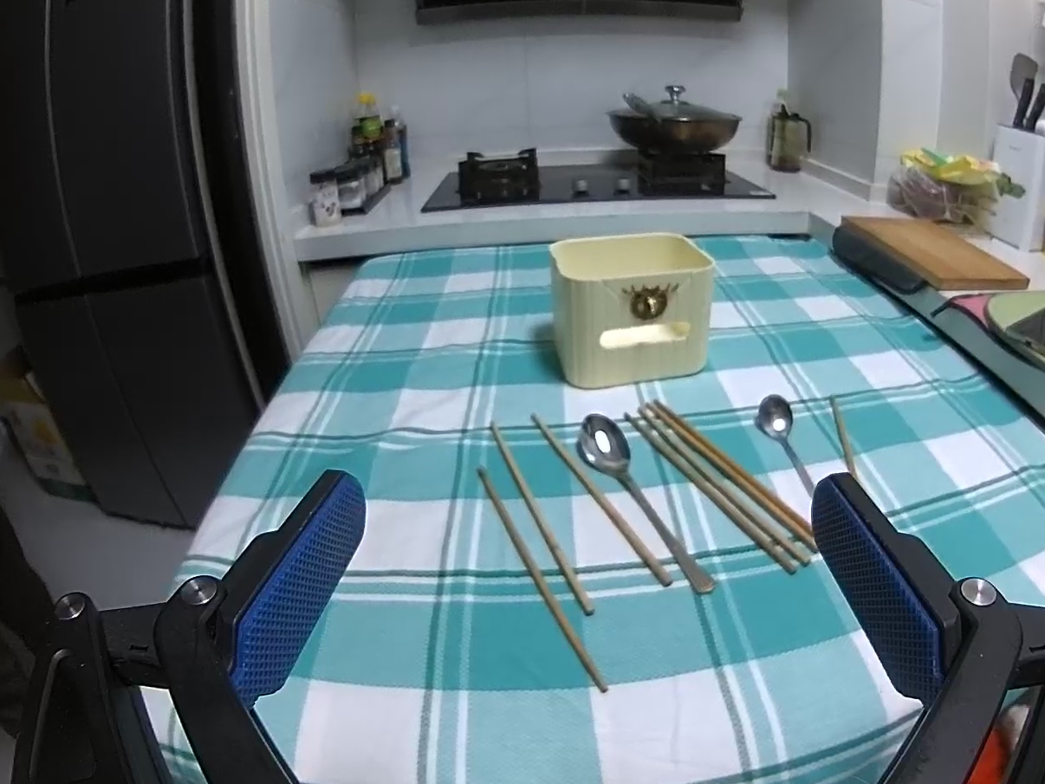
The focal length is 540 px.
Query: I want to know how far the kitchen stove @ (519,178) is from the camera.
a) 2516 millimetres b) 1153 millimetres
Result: b
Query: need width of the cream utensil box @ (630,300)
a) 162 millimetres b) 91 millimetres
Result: a
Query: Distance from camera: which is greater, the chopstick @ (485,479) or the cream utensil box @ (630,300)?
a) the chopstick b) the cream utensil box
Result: b
